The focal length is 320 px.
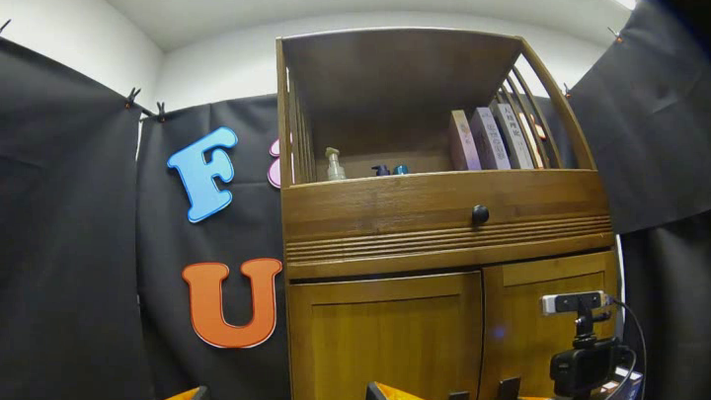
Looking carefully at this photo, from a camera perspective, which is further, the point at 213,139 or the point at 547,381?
the point at 213,139

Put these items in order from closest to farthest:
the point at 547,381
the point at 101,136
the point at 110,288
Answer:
1. the point at 547,381
2. the point at 110,288
3. the point at 101,136

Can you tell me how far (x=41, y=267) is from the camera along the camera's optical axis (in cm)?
43.0

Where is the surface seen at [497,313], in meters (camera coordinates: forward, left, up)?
(0.374, -0.199, -0.162)

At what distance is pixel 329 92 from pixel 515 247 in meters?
0.613

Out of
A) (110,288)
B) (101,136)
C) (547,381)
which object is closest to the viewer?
(547,381)

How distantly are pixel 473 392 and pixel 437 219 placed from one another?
10.99 inches

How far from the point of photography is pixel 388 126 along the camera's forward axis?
873mm

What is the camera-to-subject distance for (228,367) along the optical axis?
0.708 metres

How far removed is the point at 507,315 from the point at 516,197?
0.611 feet

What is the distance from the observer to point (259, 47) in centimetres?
148.4

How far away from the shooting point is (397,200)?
0.423 meters

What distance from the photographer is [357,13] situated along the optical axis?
159.6 centimetres

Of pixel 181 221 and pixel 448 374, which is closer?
pixel 448 374

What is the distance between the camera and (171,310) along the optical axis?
0.717 m

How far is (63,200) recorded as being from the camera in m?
0.534

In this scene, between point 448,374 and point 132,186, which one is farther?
point 132,186

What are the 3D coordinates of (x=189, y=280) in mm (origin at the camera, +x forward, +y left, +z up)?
(776, 468, -252)

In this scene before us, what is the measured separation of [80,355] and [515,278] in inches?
35.52

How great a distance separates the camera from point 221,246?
82.5 centimetres

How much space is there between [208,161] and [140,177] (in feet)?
0.759

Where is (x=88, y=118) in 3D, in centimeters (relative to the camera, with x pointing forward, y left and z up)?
(65.5, 74.9, 32.2)

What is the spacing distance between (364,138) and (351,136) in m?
0.039
